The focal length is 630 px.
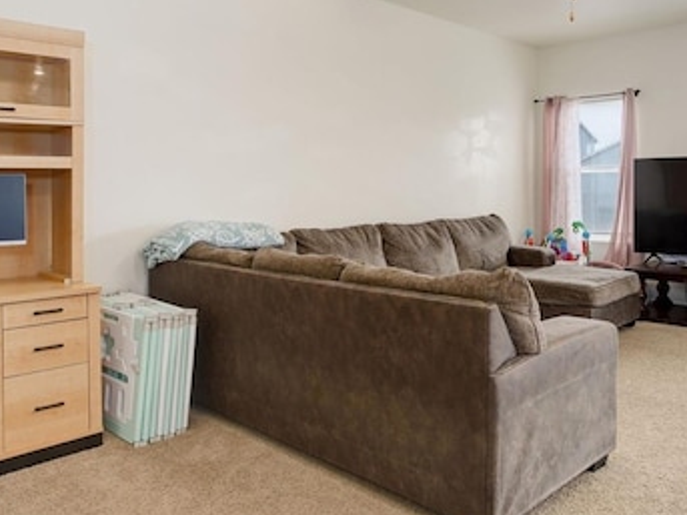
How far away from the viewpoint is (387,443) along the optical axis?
2418mm

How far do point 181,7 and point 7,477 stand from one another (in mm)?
2622

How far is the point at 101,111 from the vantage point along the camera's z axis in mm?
3422

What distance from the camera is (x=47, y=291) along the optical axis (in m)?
2.78

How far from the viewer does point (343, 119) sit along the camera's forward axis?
15.5 feet

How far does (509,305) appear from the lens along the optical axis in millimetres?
2157

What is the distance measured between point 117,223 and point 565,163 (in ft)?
15.2

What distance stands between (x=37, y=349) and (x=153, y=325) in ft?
1.57

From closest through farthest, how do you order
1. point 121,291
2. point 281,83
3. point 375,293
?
1. point 375,293
2. point 121,291
3. point 281,83

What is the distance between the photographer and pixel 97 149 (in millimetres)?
3432

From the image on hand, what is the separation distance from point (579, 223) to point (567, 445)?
407cm

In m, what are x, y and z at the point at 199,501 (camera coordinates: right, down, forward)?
(-0.54, 0.91, 2.49)

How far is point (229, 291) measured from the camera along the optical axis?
313 cm

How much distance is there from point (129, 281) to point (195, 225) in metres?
0.50

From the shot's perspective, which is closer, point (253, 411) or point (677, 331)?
point (253, 411)

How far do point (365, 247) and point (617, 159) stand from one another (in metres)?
3.21

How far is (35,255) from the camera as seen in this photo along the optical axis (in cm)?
321

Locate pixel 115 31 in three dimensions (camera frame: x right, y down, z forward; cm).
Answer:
(-127, -127, 343)

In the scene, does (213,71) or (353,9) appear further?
(353,9)

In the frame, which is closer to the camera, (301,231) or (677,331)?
(301,231)

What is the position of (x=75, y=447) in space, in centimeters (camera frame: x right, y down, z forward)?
(-118, 83, 293)

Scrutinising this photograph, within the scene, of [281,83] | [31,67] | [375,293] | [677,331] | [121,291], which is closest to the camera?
[375,293]

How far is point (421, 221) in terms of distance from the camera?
5468 millimetres
